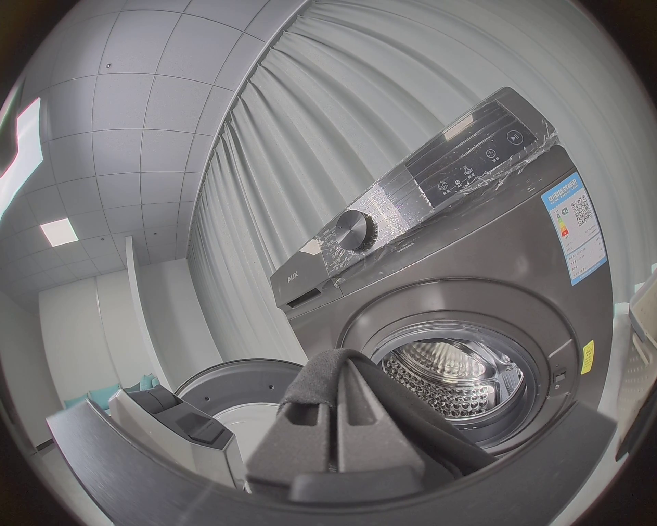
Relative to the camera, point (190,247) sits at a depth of 3.25 metres.
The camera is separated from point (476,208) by 0.16 metres.
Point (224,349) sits 2.67 metres from the camera.
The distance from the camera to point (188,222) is 2.74 metres.
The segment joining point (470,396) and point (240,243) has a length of 1.80 metres.
